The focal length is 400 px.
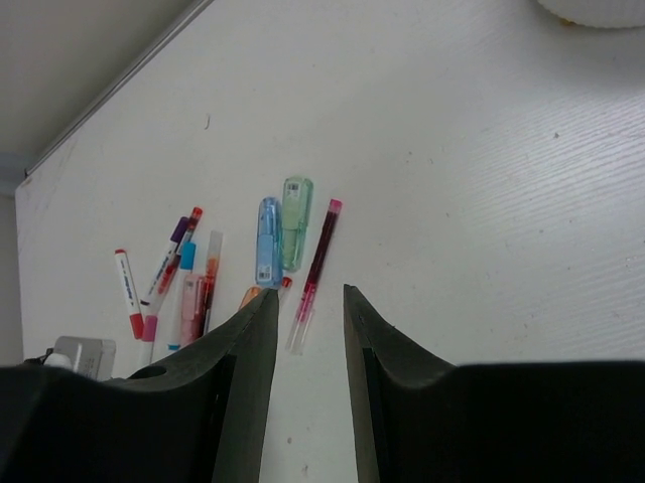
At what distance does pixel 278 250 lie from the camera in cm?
37.0

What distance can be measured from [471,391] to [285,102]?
394 mm

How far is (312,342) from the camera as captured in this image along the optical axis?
351 mm

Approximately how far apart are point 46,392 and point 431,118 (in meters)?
0.32

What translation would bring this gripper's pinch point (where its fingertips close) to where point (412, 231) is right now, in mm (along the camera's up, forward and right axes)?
(29, 162, 74)

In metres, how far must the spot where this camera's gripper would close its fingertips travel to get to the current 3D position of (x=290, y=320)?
0.22

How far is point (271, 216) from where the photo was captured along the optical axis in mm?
375

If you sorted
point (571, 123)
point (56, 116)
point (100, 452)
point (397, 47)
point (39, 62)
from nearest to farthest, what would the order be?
point (100, 452)
point (571, 123)
point (397, 47)
point (39, 62)
point (56, 116)

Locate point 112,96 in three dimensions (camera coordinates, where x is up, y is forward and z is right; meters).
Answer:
(0.216, 0.573, -0.308)

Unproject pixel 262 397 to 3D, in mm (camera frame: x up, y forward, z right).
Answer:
(-42, 109, -17)

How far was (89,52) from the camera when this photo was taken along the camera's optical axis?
1.772ft

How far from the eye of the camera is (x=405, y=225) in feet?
1.03

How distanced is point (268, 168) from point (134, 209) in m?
0.23

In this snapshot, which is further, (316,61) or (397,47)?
(316,61)

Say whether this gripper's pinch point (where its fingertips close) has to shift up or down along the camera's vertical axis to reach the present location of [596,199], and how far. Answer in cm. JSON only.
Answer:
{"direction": "up", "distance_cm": 4.7}

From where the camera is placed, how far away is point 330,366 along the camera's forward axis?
1.116 ft

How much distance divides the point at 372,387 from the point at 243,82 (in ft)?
1.39

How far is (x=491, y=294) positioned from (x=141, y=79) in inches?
20.25

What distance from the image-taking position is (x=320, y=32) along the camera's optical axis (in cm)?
37.5

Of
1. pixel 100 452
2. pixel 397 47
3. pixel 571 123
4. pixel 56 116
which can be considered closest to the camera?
pixel 100 452

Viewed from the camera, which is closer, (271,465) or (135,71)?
(271,465)

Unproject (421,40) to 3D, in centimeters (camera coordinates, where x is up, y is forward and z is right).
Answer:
(16.5, 32.0, 7.9)

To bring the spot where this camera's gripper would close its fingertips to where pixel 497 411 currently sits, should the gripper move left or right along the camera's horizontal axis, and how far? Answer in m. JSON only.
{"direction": "right", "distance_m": 0.019}

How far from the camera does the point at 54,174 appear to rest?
64.9 centimetres

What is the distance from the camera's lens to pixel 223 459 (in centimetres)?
7.0

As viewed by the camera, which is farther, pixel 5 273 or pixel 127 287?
pixel 5 273

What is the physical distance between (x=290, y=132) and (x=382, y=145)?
3.94 inches
